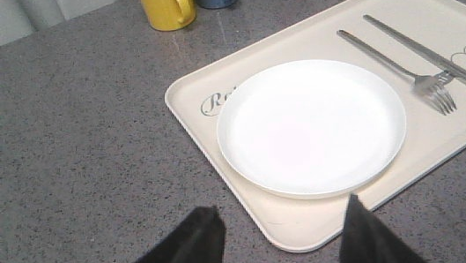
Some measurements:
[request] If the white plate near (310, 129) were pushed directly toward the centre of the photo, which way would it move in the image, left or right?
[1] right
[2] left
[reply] 2
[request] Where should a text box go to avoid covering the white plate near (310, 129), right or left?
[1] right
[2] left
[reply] 2
